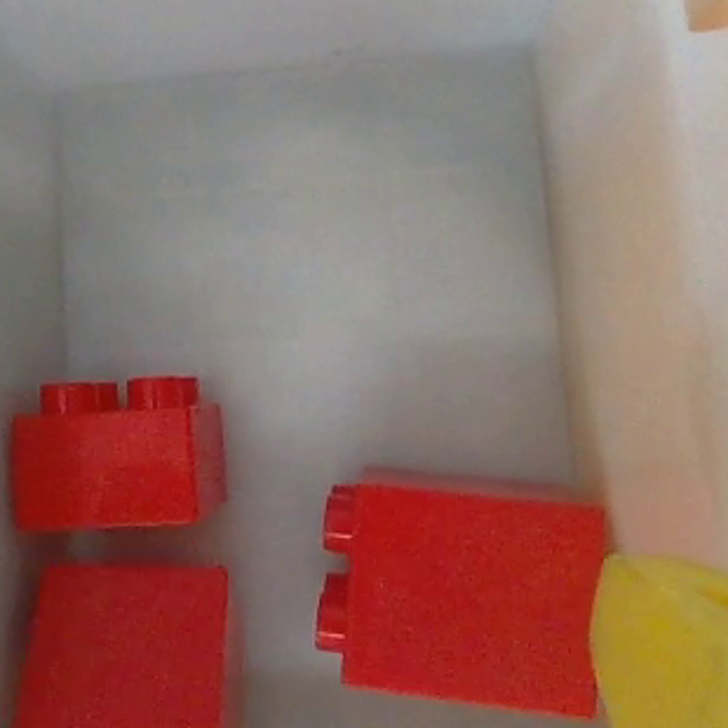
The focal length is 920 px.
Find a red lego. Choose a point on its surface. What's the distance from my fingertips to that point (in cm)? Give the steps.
Where the fingertips would meet: pixel (241, 606), depth ≈ 9.3 cm
Red lego: pixel (459, 600), depth ≈ 14.3 cm
Forward = object depth − fingertip depth = 14.3 − 9.3 = 5.0 cm
Right of the fingertips ≈ 3.5 cm
Down from the fingertips ≈ 1.8 cm
Straight-line distance = √(forward² + right² + down²) = √(5.0² + 3.5² + 1.8²) = 6.4 cm
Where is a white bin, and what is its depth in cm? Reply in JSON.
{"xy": [339, 104], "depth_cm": 18.6}
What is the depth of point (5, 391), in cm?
16.5
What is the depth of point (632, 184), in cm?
12.0
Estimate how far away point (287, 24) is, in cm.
16.3
